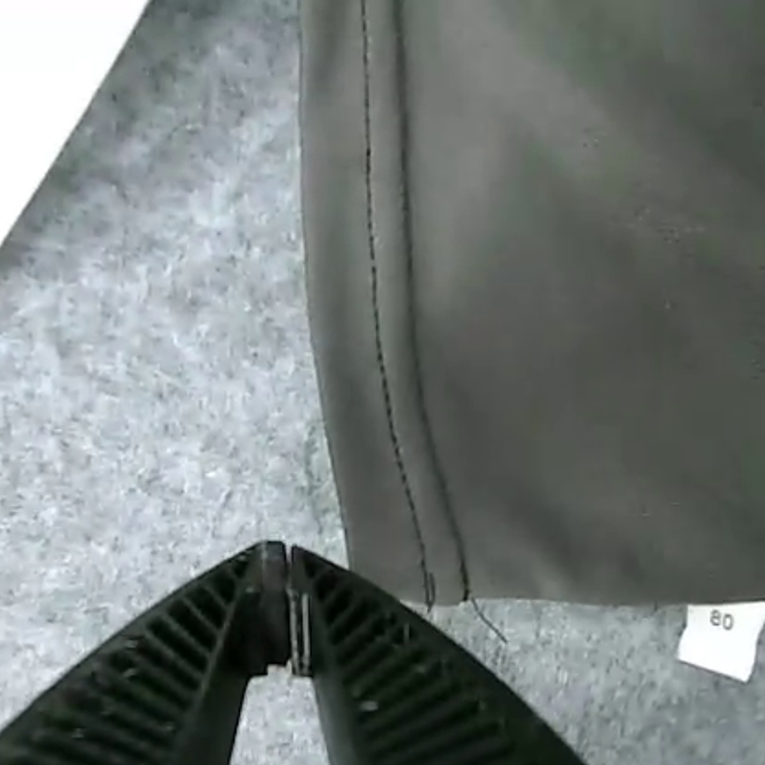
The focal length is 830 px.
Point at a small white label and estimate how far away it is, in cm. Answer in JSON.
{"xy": [721, 635], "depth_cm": 16.6}
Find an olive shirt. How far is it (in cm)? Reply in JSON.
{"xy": [635, 276], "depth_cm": 15.3}
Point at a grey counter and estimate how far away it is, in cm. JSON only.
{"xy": [32, 516], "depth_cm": 16.4}
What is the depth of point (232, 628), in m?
0.11
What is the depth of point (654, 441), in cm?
15.8
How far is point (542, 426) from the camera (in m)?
0.16
